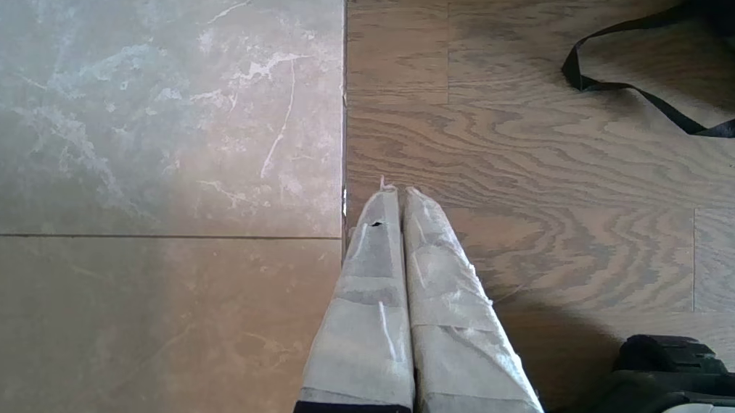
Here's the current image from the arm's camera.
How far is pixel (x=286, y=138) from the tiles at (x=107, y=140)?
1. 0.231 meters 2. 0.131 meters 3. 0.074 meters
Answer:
1
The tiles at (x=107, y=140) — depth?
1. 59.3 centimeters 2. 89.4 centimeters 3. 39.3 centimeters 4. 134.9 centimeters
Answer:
1
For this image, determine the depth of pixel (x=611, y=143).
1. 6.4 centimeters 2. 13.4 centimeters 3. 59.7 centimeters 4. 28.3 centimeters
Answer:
3
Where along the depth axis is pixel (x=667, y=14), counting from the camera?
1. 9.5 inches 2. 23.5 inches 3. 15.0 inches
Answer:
2
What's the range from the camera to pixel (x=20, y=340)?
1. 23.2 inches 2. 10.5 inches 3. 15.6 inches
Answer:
1
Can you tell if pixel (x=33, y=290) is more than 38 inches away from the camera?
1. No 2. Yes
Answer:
1
